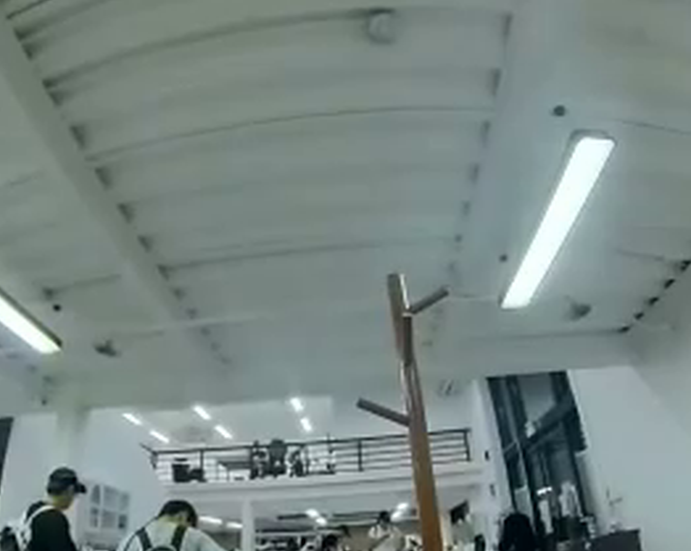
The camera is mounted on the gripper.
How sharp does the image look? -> It's rather soft and blurry, with little fine detail.
From the camera's viewpoint, is the ceiling at column 272, row 35 closer in than the surface at column 610, row 491? (Y/N) -> Y
Check whether the surface at column 201, row 428 lies at a greater depth than the surface at column 505, row 109. (Y/N) -> Y
The surface at column 415, row 288 is how far from the camera in feet? A rough figure will do. Use a full sentence. -> The depth of the surface at column 415, row 288 is 11 ft.
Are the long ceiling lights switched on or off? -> Switched on
Distance from camera to the surface at column 196, row 357 minus distance to the surface at column 655, row 93: what is it in feet? A rough figure will do. Use a full sentence. -> From the viewpoint, the surface at column 196, row 357 is farther than the surface at column 655, row 93 by approximately 5 ft.
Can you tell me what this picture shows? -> It's an upward-tilted view of a bright indoor space with a white ceiling, a brown branching stand, a railed upper level and several people along the bottom.
